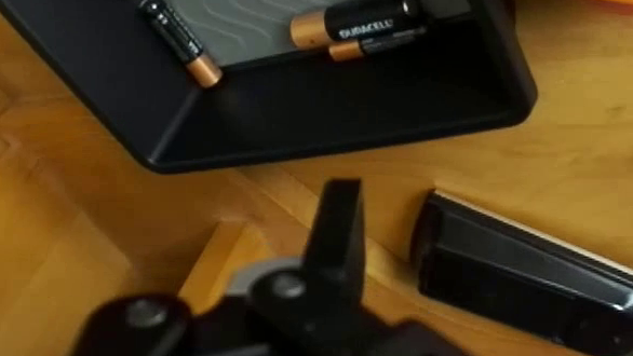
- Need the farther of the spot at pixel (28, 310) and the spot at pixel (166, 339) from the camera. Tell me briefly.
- The spot at pixel (28, 310), I'd say.
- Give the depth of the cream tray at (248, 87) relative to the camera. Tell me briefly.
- I'd need a view that shows the cream tray, and this one doesn't.
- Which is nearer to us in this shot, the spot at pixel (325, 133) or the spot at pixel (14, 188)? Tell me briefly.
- The spot at pixel (325, 133) is closest.
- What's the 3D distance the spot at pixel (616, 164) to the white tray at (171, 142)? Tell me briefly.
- I don't see any white tray in this image.
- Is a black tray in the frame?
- yes
